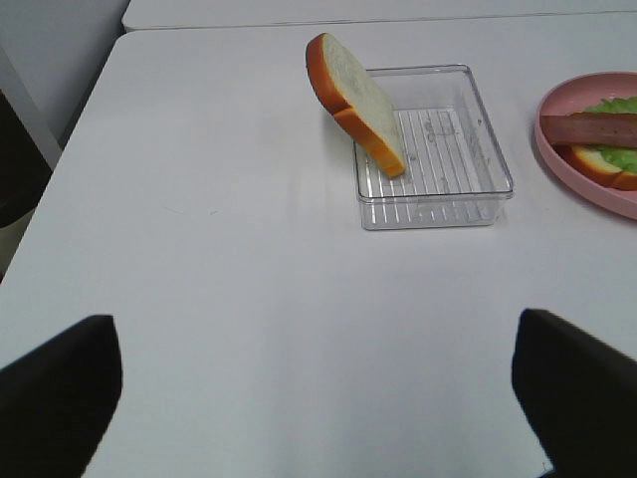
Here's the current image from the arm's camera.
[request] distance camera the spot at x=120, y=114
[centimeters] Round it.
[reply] 58 centimeters
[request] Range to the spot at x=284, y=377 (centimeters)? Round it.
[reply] 37 centimeters
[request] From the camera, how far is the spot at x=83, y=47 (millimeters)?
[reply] 642 millimeters
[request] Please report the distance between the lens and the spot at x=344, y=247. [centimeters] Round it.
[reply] 44 centimeters
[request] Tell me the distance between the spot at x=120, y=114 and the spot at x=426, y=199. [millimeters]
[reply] 376 millimeters
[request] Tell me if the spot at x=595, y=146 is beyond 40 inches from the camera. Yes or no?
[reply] no
